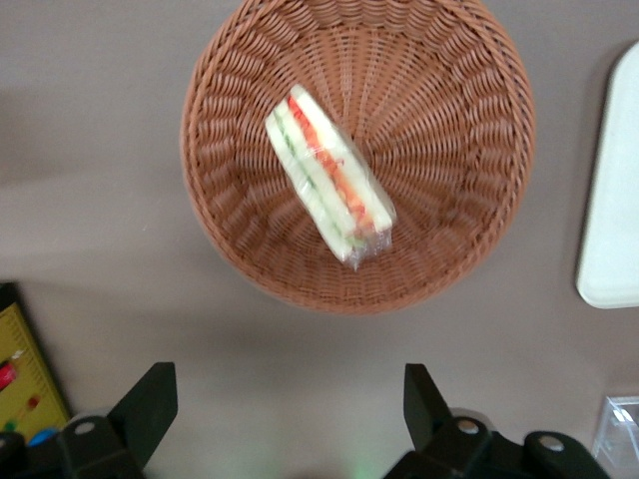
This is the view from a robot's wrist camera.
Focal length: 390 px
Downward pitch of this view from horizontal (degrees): 67
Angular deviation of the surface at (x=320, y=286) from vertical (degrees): 32
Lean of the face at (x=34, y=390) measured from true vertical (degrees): 1
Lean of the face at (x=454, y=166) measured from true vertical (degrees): 88
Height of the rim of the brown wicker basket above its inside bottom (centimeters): 4
